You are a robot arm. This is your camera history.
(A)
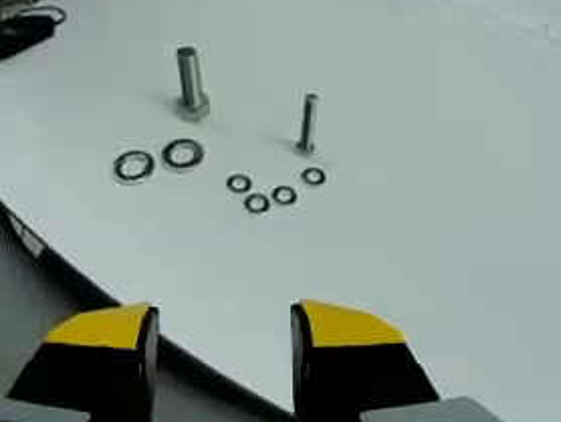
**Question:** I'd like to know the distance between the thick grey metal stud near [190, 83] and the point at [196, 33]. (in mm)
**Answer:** Approximately 156 millimetres

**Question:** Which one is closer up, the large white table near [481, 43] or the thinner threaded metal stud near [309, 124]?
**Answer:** The thinner threaded metal stud

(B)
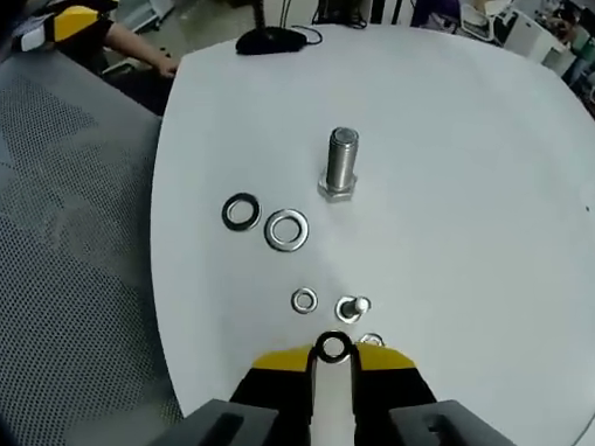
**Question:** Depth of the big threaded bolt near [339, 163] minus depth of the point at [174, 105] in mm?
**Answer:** Approximately -119 millimetres

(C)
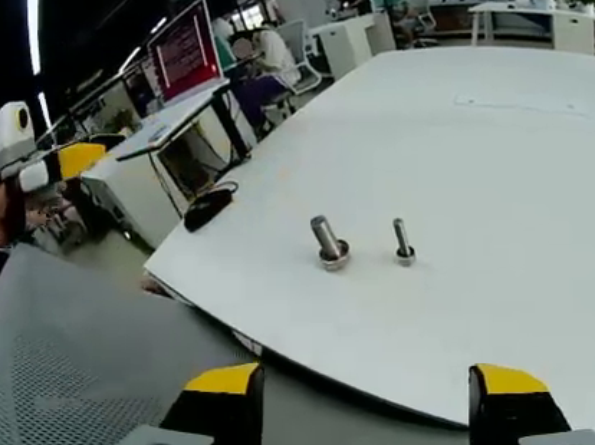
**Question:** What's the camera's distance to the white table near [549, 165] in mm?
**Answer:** Approximately 320 millimetres

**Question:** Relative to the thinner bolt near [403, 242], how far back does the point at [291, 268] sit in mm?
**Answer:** Approximately 88 millimetres

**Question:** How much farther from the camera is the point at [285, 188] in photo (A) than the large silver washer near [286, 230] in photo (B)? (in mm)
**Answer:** 139 millimetres

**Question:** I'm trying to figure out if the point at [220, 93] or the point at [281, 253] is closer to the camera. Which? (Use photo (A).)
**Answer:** The point at [281, 253]

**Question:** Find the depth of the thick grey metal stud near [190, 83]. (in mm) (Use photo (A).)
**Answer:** Approximately 358 millimetres

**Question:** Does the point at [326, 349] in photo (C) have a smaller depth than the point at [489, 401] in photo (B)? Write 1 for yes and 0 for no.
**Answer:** 0

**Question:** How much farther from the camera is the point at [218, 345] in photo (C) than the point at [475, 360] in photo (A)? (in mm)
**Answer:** 75 millimetres

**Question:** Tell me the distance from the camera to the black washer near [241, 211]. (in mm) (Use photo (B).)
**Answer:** Approximately 215 millimetres

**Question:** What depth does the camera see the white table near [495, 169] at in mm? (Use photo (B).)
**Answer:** Approximately 219 millimetres

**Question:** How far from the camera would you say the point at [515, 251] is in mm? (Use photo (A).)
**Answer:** Approximately 315 millimetres

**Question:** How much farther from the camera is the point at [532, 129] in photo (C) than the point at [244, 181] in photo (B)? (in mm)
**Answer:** 163 millimetres

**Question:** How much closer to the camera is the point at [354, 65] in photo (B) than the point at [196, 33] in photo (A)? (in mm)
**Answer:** 176 millimetres

